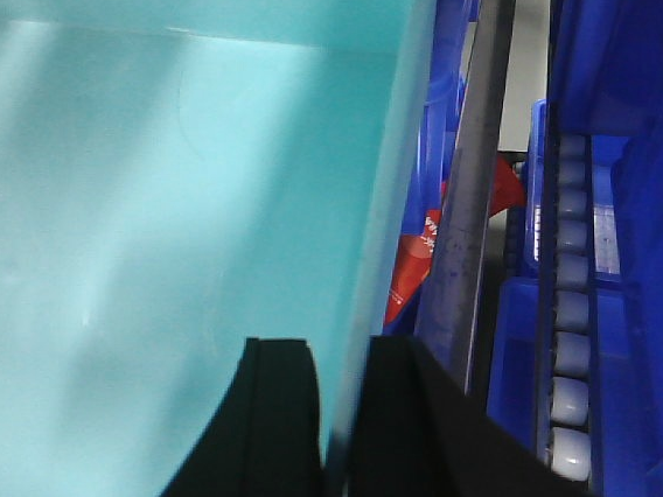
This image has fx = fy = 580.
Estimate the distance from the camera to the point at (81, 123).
231 millimetres.
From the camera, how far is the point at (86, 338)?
224 millimetres.
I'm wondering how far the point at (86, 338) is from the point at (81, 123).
86 millimetres.
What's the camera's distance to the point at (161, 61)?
236 millimetres.
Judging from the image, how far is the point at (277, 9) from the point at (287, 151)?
55 millimetres.
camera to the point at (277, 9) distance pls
220 millimetres.
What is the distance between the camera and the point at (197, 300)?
224 millimetres.
